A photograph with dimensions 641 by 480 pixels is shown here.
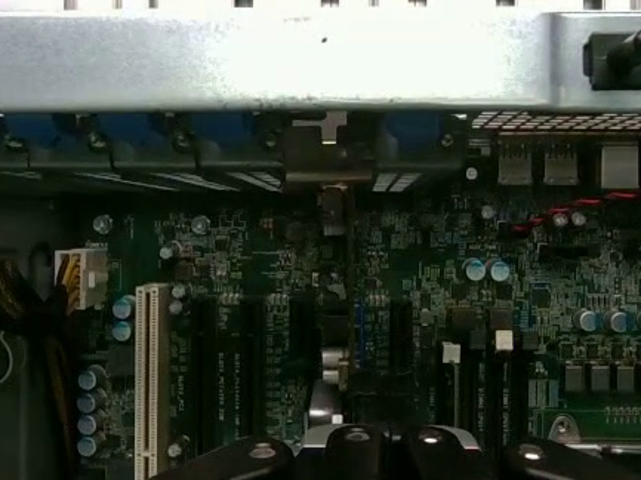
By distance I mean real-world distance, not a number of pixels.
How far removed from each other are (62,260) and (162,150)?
114 mm

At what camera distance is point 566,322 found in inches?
9.36

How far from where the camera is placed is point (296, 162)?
0.431 ft

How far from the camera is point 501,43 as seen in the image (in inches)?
3.57

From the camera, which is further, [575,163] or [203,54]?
[575,163]

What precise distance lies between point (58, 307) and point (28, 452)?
0.067 m

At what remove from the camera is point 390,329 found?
24.1cm

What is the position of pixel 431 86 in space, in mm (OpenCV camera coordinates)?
(18, -24, 92)

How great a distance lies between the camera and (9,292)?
186mm

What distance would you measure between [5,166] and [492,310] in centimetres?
18.0

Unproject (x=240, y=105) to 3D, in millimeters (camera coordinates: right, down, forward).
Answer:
(-13, -22, 94)

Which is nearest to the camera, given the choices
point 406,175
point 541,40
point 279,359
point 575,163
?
point 541,40

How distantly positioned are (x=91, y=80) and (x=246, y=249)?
15.5 cm

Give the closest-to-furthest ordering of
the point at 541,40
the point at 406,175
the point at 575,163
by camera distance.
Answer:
the point at 541,40, the point at 406,175, the point at 575,163

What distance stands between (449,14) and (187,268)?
0.182m

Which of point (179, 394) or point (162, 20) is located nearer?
point (162, 20)

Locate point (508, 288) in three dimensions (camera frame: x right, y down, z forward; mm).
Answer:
(78, 20, 239)

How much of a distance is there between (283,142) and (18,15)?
58 mm

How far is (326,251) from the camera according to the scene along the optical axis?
245 millimetres

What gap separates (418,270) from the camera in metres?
0.242

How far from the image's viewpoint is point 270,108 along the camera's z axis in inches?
3.72

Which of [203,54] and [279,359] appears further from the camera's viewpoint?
[279,359]

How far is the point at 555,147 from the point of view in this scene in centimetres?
22.0
